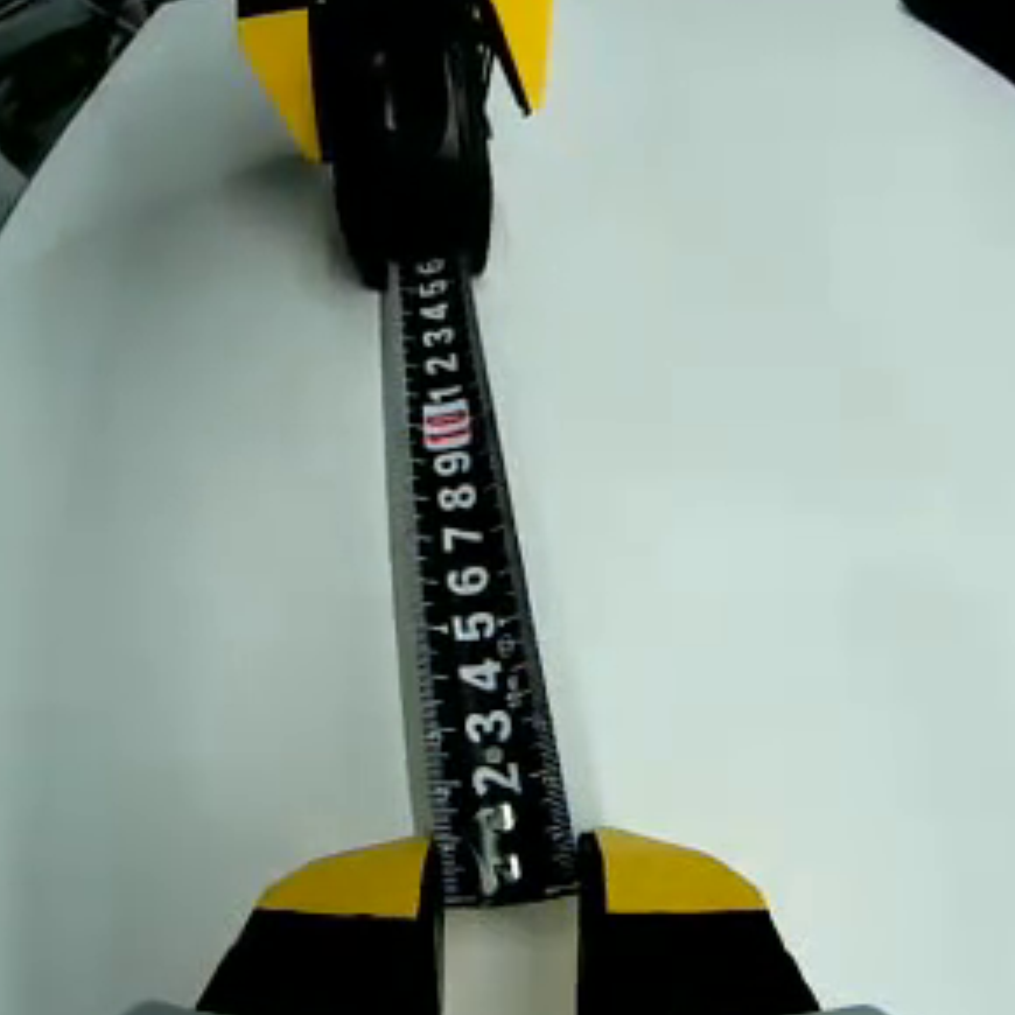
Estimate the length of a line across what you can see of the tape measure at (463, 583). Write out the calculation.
True size: about 2.5 cm
Edge pixels: (399, 595), (523, 572)
Apparent size = sqrt((523 - 399)^2 + (595 - 572)^2) = 126 px
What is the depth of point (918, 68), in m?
0.312
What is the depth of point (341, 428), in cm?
18.5
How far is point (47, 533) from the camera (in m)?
0.169
